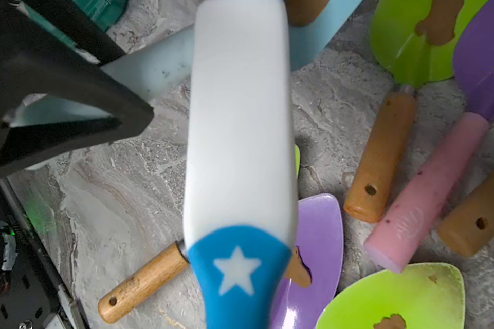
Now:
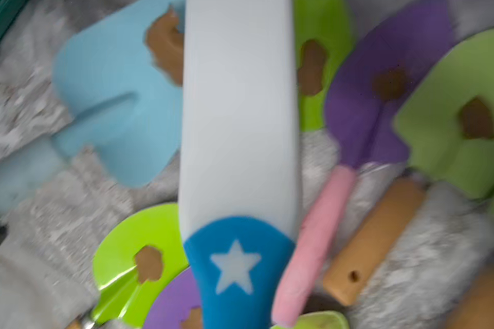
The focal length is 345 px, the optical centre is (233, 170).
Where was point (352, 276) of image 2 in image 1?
[479, 223]
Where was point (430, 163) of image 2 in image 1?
out of view
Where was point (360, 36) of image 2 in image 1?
out of view
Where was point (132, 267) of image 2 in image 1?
hidden
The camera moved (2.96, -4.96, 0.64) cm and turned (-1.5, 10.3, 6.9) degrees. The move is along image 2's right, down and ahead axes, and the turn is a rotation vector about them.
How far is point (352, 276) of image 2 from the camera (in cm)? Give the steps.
Same point in image 1: (479, 223)
Lens distortion: small, but non-square pixels can throw off triangulation
Estimated depth ≈ 20.4 cm
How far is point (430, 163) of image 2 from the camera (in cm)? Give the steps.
Same point in image 1: out of view, so can't triangulate
Estimated depth ≈ 21.7 cm
